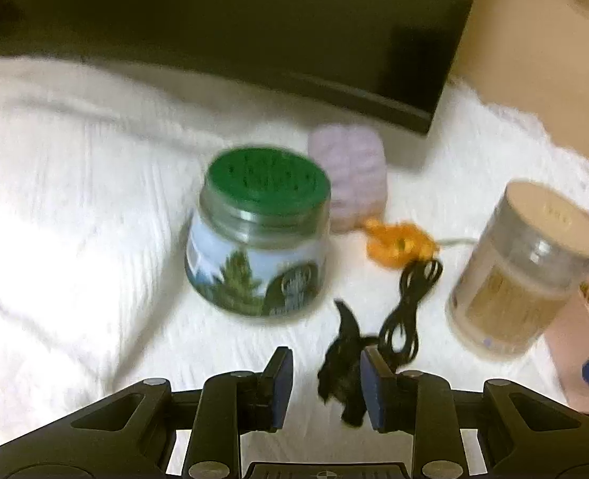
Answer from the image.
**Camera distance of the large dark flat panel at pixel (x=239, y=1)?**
26.9 cm

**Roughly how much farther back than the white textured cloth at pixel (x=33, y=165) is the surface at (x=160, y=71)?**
12.3 cm

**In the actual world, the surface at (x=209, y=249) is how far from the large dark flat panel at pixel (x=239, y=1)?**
20.5 cm

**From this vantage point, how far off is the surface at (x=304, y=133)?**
34.9 cm

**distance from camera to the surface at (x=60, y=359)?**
17.3 cm

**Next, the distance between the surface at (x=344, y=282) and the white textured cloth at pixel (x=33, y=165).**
24.6 cm

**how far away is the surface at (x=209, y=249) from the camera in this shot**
19.8 cm

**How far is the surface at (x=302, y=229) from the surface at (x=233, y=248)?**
3.4 cm

